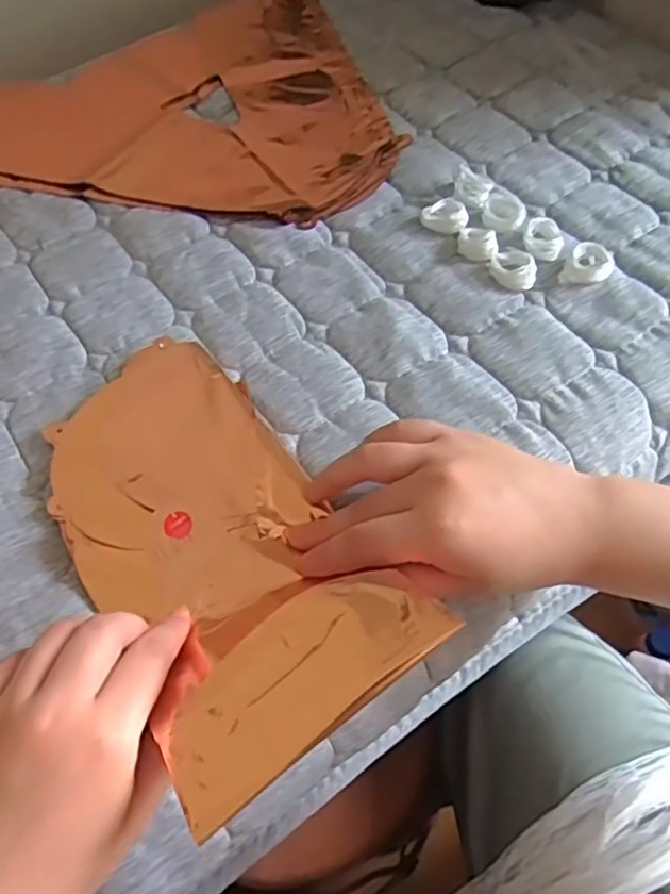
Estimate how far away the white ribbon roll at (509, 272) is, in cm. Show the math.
Edge pixels: (487, 267), (537, 266)
Real size: about 3.4 cm
Size in pixels = sqrt((537 - 487)^2 + (267 - 266)^2) = 50 px
Focal length: about 680 px
Depth = focal length * real size / size in pixels = 680 * 3.4 / 50 = 46.2 cm
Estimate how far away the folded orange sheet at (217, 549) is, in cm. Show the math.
Edge pixels: (51, 424), (320, 744)
Real size: about 21.9 cm
Size in pixels = sqrt((320 - 51)^2 + (744 - 424)^2) = 418 px
Depth = focal length * real size / size in pixels = 680 * 21.9 / 418 = 35.6 cm
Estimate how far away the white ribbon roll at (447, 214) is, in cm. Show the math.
Edge pixels: (419, 217), (469, 217)
Real size: about 3.5 cm
Size in pixels = 469 - 419 = 50 px
Depth = focal length * real size / size in pixels = 680 * 3.5 / 50 = 47.6 cm
